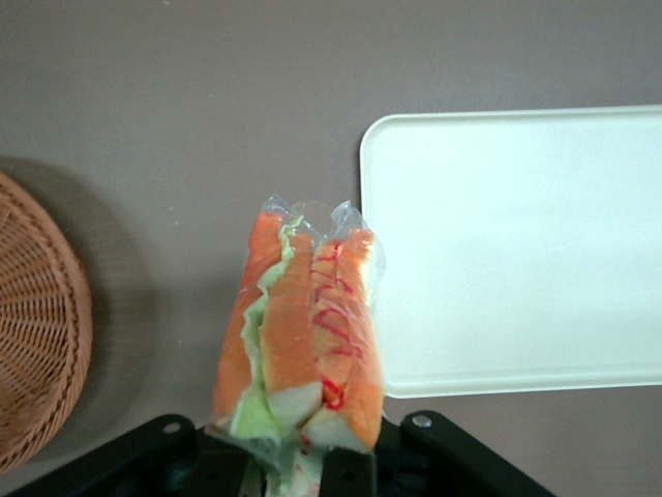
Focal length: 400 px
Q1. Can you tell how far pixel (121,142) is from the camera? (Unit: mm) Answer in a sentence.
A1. The photo places pixel (121,142) at a depth of 367 millimeters.

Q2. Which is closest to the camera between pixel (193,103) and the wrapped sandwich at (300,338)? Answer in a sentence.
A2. Looking at pixel (193,103) and the wrapped sandwich at (300,338), what sits nearer the lens is the wrapped sandwich at (300,338).

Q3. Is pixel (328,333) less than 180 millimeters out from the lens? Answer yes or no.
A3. Yes

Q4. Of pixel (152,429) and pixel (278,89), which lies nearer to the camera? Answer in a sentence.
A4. Between pixel (152,429) and pixel (278,89), the one that comes first in depth is pixel (152,429).

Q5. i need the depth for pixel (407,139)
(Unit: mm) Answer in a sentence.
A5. Pixel (407,139) lies at roughly 370 millimeters from the camera.

